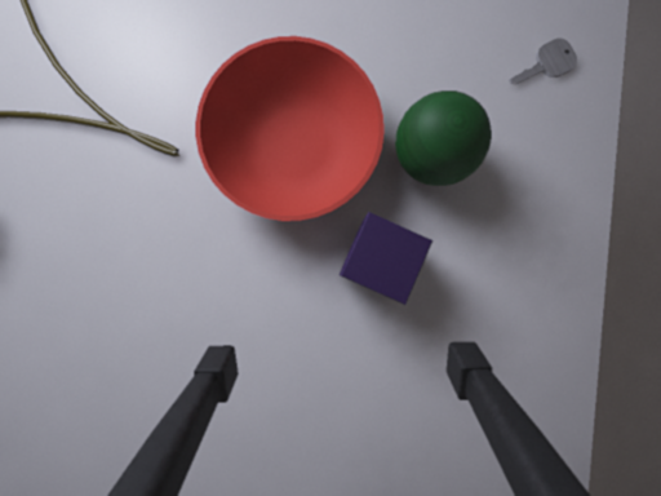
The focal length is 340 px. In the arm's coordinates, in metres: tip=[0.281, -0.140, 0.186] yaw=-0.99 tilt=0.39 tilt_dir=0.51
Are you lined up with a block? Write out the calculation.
Block: pixel (386, 257)
Going straight down, the gripper lands at: (336, 318)
Error right in the picture ~ 0.029 m
Error up in the picture ~ 0.041 m
Picture right, in the arm's axes = (cos(yaw), sin(yaw)) = (cos(-0.99), sin(-0.99)) = (0.549, -0.836)
Picture up, in the arm's axes = (-sin(yaw), cos(yaw)) = (0.836, 0.549)
Move = error right * picture right + error up * picture up = 0.029 * (0.549, -0.836) + 0.041 * (0.836, 0.549) = (0.050, -0.002) m
New position = tip + move = (0.281, -0.140) + (0.050, -0.002) = (0.331, -0.142) m
Length of the move = sqrt(0.050**2 + (-0.002)**2) = 0.050 m
Lined up (within 0.02 m)? 0.050 >= 0.02, so no
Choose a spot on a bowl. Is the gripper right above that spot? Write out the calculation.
Bowl: pixel (289, 128)
Going straight down, the gripper lands at: (336, 318)
Error right in the picture ~ -0.029 m
Error up in the picture ~ 0.133 m
Picture right, in the arm's axes = (cos(yaw), sin(yaw)) = (cos(-0.99), sin(-0.99)) = (0.549, -0.836)
Picture up, in the arm's axes = (-sin(yaw), cos(yaw)) = (0.836, 0.549)
Move = error right * picture right + error up * picture up = -0.029 * (0.549, -0.836) + 0.133 * (0.836, 0.549) = (0.095, 0.097) m
New position = tip + move = (0.281, -0.140) + (0.095, 0.097) = (0.376, -0.043) m
Length of the move = sqrt(0.095**2 + 0.097**2) = 0.136 m
Lined up (within 0.02 m)? 0.136 >= 0.02, so no
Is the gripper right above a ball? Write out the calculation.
Ball: pixel (443, 137)
Going straight down, the gripper lands at: (336, 318)
Error right in the picture ~ 0.061 m
Error up in the picture ~ 0.105 m
Picture right, in the arm's axes = (cos(yaw), sin(yaw)) = (cos(-0.99), sin(-0.99)) = (0.549, -0.836)
Picture up, in the arm's axes = (-sin(yaw), cos(yaw)) = (0.836, 0.549)
Move = error right * picture right + error up * picture up = 0.061 * (0.549, -0.836) + 0.105 * (0.836, 0.549) = (0.121, 0.007) m
New position = tip + move = (0.281, -0.140) + (0.121, 0.007) = (0.402, -0.133) m
Length of the move = sqrt(0.121**2 + 0.007**2) = 0.121 m
Lined up (within 0.02 m)? 0.121 >= 0.02, so no
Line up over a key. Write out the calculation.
Key: pixel (550, 61)
Going straight down, the gripper lands at: (336, 318)
Error right in the picture ~ 0.157 m
Error up in the picture ~ 0.177 m
Picture right, in the arm's axes = (cos(yaw), sin(yaw)) = (cos(-0.99), sin(-0.99)) = (0.549, -0.836)
Picture up, in the arm's axes = (-sin(yaw), cos(yaw)) = (0.836, 0.549)
Move = error right * picture right + error up * picture up = 0.157 * (0.549, -0.836) + 0.177 * (0.836, 0.549) = (0.234, -0.034) m
New position = tip + move = (0.281, -0.140) + (0.234, -0.034) = (0.515, -0.174) m
Length of the move = sqrt(0.234**2 + (-0.034)**2) = 0.236 m
Lined up before moving (within 0.02 m)? 0.236 >= 0.02, so no
